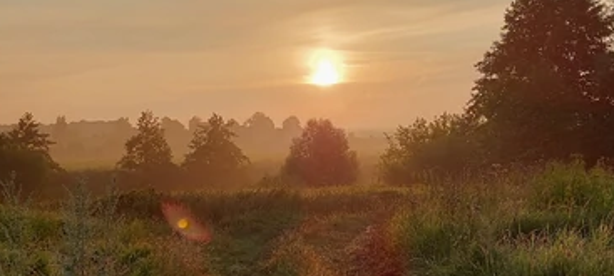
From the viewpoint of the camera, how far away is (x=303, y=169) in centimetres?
5837

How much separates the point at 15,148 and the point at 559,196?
133 ft

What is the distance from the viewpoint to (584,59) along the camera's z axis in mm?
31297

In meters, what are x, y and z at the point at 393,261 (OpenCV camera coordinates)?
(1.38, 2.01, 10.81)

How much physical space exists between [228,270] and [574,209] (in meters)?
6.09

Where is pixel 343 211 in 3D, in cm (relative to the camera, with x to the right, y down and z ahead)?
(114, 241, 2167)

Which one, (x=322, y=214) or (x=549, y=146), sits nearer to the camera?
(x=322, y=214)

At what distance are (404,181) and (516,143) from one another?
48.4ft

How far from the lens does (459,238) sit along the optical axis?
9636 millimetres

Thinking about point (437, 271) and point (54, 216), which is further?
point (54, 216)

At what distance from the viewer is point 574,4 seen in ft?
104

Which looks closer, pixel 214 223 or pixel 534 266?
pixel 534 266

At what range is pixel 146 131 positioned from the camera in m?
66.2

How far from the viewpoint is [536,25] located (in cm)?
3217

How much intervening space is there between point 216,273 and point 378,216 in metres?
7.43

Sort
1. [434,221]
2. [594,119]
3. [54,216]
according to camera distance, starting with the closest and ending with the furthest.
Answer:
1. [434,221]
2. [54,216]
3. [594,119]

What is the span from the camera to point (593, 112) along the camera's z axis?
30211 millimetres

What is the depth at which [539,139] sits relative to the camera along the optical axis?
3015cm

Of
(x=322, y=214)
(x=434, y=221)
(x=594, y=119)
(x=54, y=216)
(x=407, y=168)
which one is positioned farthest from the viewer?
(x=407, y=168)

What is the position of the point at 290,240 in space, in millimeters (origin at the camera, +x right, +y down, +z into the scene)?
(-400, 2243, 14423)

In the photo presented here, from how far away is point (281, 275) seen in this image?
1091cm

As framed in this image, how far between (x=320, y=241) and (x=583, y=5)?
22281mm

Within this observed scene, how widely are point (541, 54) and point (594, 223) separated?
22981 millimetres
